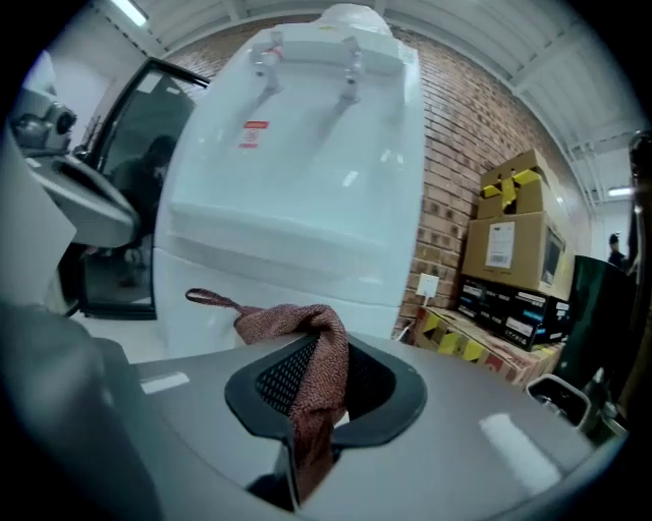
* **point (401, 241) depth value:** 0.138 m
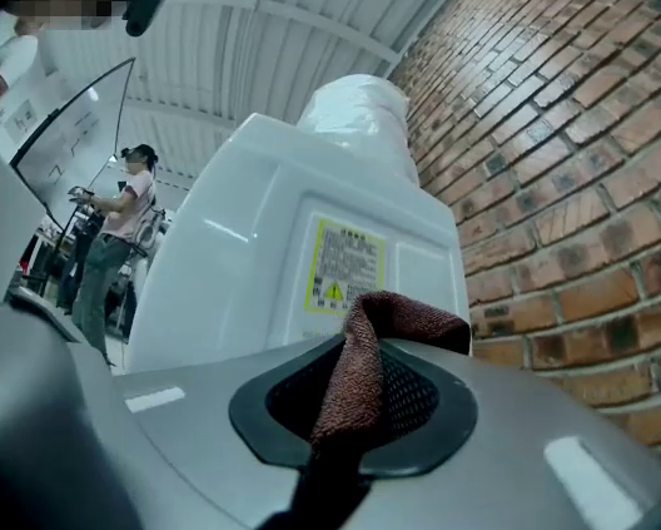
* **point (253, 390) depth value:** 0.057 m
